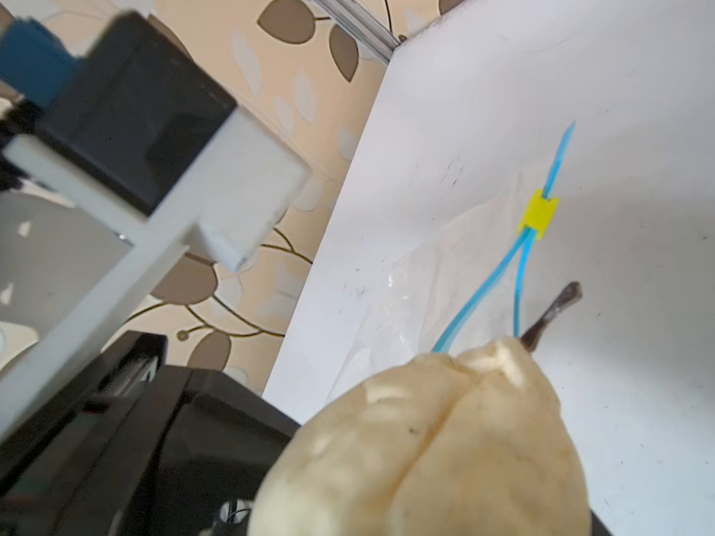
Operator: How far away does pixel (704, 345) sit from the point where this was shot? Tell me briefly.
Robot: 18.7 cm, roughly.
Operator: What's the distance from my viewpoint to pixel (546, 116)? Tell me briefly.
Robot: Somewhere near 35.3 cm.
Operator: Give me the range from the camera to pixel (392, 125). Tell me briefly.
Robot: The camera is 63.7 cm from pixel (392, 125).
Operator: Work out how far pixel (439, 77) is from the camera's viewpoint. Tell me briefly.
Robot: It's 56.1 cm away.
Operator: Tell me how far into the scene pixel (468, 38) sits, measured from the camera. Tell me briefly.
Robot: 53.4 cm.
